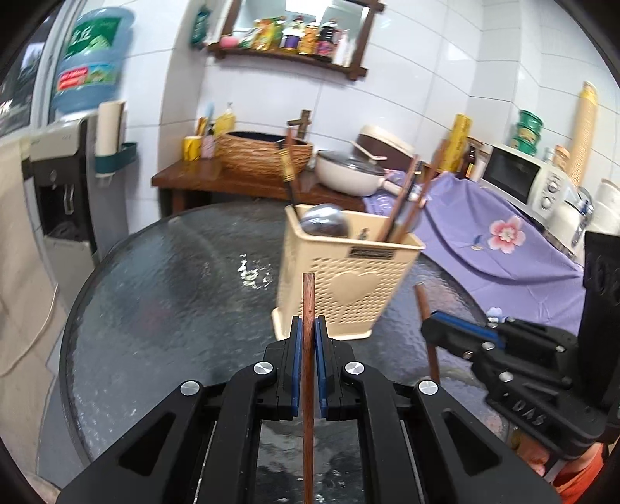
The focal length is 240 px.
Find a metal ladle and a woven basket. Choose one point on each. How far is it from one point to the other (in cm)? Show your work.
Metal ladle: pixel (324, 225), depth ≈ 20.6 cm
Woven basket: pixel (264, 155), depth ≈ 72.8 cm
Offset in the image plane ≈ 35.8 cm
Depth offset = 72.8 - 20.6 = 52.2 cm
Straight-line distance = sqrt(offset in the image plane^2 + depth offset^2) = sqrt(35.8^2 + 52.2^2) = 63.3 cm
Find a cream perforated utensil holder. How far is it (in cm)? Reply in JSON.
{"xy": [349, 283], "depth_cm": 24.2}
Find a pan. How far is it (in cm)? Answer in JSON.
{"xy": [349, 171], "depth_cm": 77.7}
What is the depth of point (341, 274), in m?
0.231
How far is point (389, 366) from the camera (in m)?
0.288
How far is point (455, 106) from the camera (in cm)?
100.9
